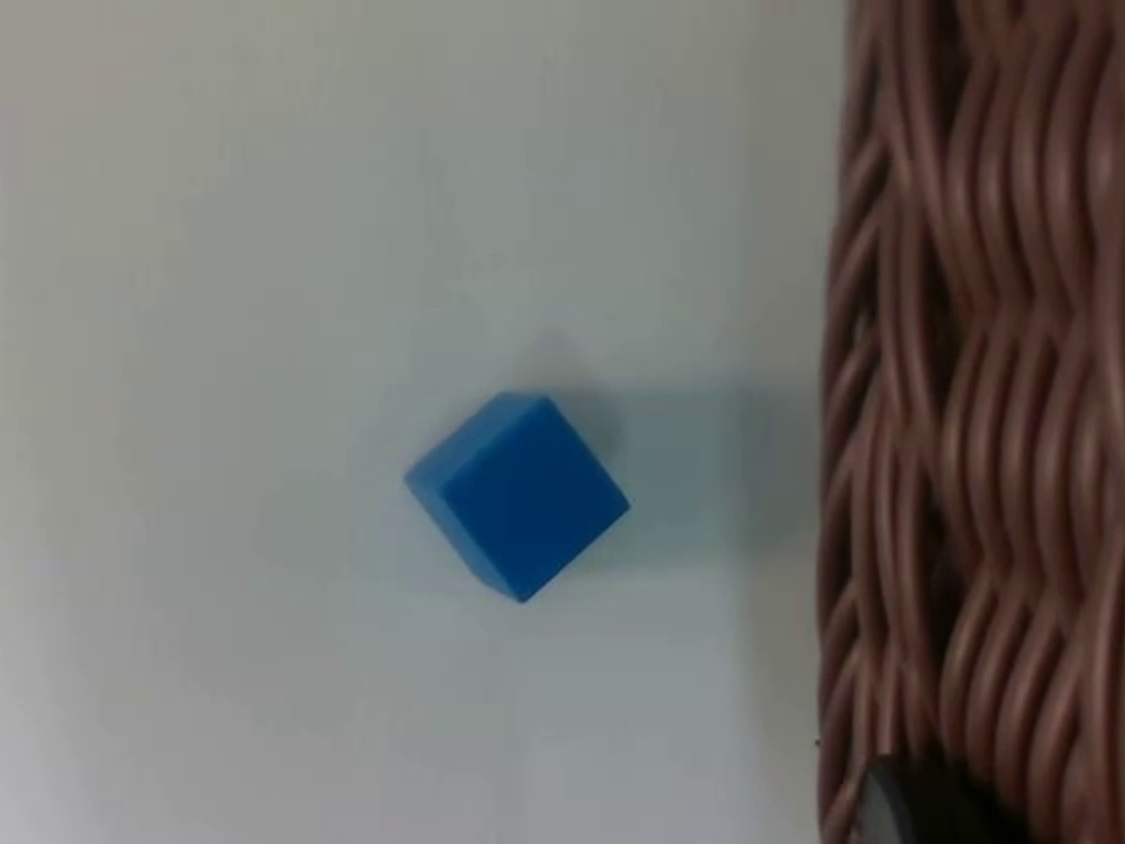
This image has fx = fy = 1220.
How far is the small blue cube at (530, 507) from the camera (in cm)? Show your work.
Actual span ≈ 3.7 cm
Endpoints: (462, 425), (573, 559)
Span in the image = √((573 − 462)² + (559 − 425)²) = 174 px
Depth = focal length × actual span ÷ span in the image = 1220 × 3.7 ÷ 174 = 25.9 cm
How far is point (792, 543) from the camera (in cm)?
29.1
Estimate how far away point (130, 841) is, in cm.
24.9
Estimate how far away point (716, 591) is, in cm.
28.6
